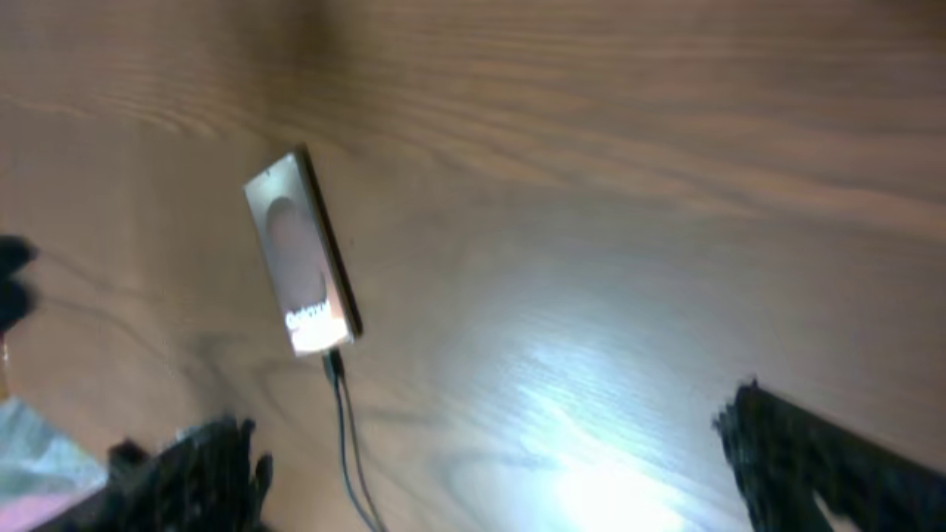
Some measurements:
Question: What lateral offset do the fingertips have to make up to be aligned with the phone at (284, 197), in cm?
Answer: Roughly 15.8 centimetres left for the phone.

Question: How much reach is still needed along the approach axis to get level with the phone, in cm?
Answer: Approx. 31.8 centimetres.

